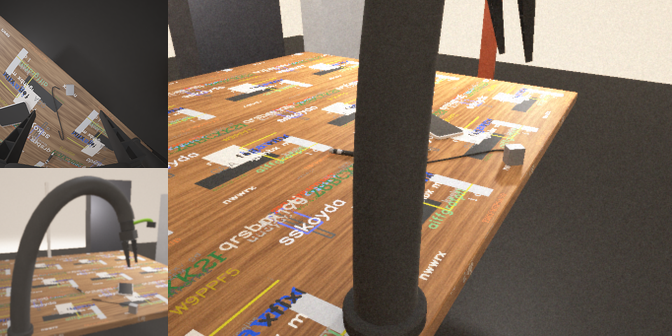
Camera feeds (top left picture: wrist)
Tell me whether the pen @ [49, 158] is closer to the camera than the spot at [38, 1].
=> Yes.
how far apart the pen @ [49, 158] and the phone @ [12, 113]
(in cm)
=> Approx. 24.6cm.
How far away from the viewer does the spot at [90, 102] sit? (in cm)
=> Approx. 37.4cm.
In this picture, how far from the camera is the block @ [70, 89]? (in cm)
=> Approx. 31.9cm.
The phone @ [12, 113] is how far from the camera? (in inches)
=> Approx. 12.0in.
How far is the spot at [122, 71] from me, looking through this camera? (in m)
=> Approx. 1.210m.
